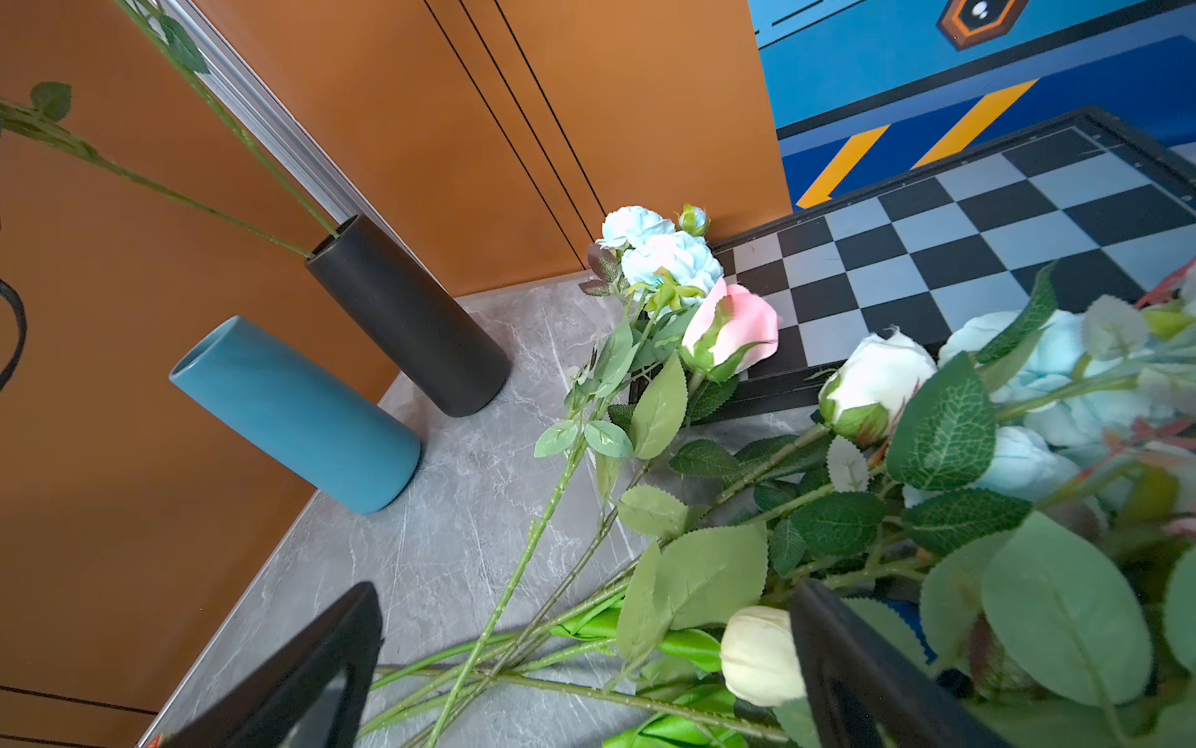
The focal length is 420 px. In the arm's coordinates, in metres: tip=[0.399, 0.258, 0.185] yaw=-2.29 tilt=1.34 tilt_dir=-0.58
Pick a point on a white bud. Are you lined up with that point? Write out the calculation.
White bud: at (759, 653)
Going straight down, the gripper lands at: (750, 725)
Gap right in the image ≈ 0.015 m
Gap up in the image ≈ 0.017 m
Image right, in the arm's axes = (cos(yaw), sin(yaw)) = (cos(-2.29), sin(-2.29)) = (-0.659, -0.752)
Image up, in the arm's axes = (-sin(yaw), cos(yaw)) = (0.752, -0.659)
Move = gap right · image right + gap up · image up = 0.015 · (-0.659, -0.752) + 0.017 · (0.752, -0.659) = (0.003, -0.022) m
Goal = tip + move = (0.399, 0.258) + (0.003, -0.022) = (0.402, 0.236) m
Distance to move = √(0.003² + (-0.022)²) = 0.022 m
Lined up (within 0.02 m)? 0.022 ≥ 0.02, so no
